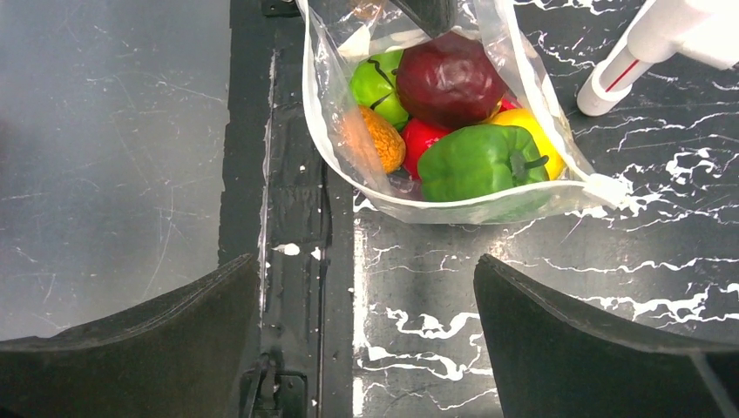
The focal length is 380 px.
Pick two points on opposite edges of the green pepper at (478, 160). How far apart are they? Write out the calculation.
True span ≈ 8.5 cm
Edge pixels: (419, 174), (536, 147)
Apparent span = √((536 − 419)² + (174 − 147)²) = 120 px
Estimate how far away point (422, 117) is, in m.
0.295
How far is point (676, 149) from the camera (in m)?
0.362
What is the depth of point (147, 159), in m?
0.453
